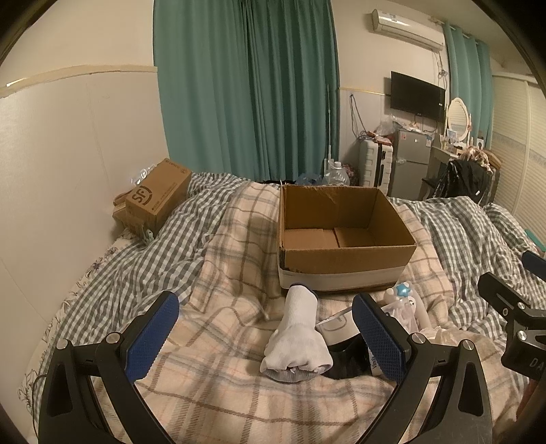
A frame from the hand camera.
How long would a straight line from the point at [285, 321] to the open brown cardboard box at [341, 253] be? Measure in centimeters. Around 11.5 cm.
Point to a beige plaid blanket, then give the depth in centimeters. [218, 342], 23.4 cm
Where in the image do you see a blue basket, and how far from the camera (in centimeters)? I can't answer that: there isn't a blue basket in the photo.
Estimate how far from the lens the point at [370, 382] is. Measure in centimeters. Depth: 17.8 cm.
